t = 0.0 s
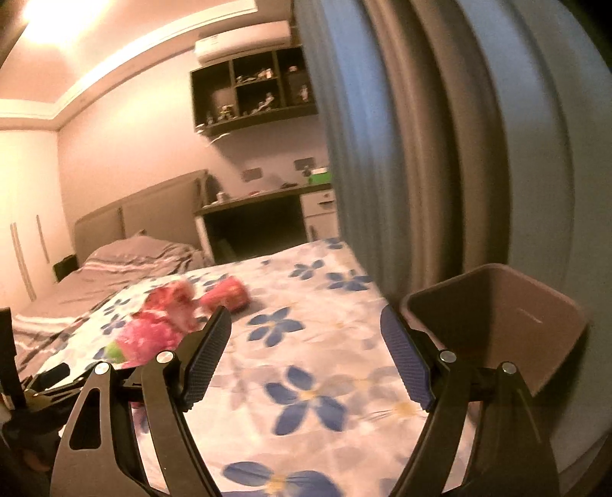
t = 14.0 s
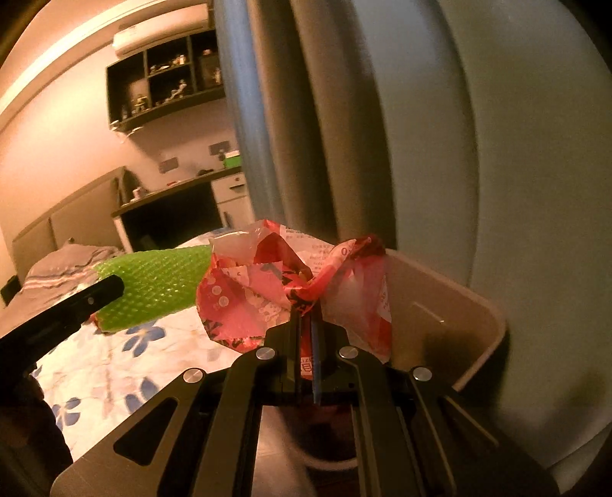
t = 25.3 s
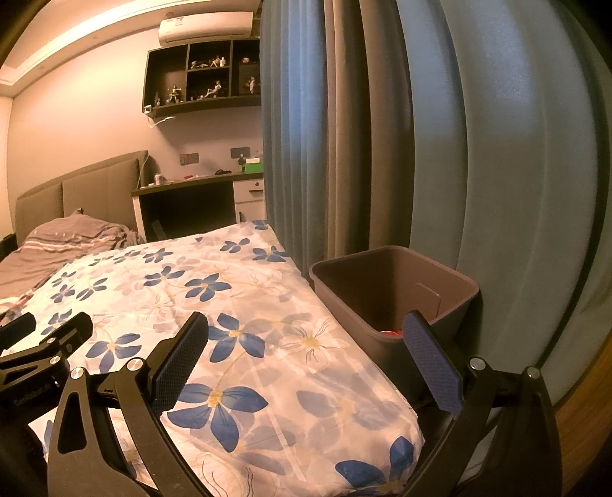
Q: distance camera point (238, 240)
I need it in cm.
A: 69.1
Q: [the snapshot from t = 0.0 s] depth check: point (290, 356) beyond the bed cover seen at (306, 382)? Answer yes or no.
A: Yes
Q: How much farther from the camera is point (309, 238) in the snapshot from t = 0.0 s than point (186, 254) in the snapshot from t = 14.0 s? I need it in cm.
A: 136.3
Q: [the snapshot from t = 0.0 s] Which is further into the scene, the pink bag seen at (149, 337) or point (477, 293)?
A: point (477, 293)
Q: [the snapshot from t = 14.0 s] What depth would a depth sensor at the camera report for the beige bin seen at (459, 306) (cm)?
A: 22.3
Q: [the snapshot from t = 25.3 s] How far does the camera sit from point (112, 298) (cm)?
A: 37.0
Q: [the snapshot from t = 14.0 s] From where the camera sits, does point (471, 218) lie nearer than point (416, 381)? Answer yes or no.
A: No
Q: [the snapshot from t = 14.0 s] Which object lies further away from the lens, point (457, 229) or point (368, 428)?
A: point (457, 229)
